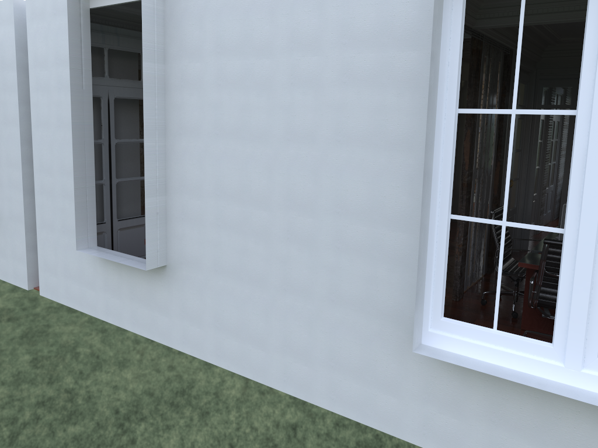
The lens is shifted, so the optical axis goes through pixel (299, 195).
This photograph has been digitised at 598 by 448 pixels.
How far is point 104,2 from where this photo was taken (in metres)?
4.31

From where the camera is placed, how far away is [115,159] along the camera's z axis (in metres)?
6.02

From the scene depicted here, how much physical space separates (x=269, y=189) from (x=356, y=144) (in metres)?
0.74

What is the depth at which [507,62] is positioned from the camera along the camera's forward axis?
20.3 ft

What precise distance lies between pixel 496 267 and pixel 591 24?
338 centimetres

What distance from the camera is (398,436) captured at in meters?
3.14

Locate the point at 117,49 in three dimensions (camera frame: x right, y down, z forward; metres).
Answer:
(-1.92, -1.55, 5.49)

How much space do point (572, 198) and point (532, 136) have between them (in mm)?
5733

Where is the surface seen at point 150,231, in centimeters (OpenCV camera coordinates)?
(-116, 28, 403)

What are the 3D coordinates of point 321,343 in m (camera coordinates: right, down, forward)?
(0.15, 0.98, 3.40)

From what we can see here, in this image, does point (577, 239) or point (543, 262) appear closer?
point (577, 239)

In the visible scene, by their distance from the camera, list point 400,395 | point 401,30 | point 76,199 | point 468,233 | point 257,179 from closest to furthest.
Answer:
1. point 401,30
2. point 400,395
3. point 257,179
4. point 76,199
5. point 468,233

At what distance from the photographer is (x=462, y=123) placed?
382 inches

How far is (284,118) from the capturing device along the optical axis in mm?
3379

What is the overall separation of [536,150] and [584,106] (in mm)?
5750

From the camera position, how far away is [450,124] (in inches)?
104

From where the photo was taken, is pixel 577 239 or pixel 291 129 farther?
pixel 291 129

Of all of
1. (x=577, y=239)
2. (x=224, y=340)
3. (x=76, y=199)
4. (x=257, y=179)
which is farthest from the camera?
(x=76, y=199)

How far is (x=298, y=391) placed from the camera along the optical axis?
11.7 ft

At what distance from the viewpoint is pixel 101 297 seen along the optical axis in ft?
15.7

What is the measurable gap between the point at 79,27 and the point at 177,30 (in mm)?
1098

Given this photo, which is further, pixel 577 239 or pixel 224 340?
pixel 224 340

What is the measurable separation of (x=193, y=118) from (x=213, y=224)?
2.66ft
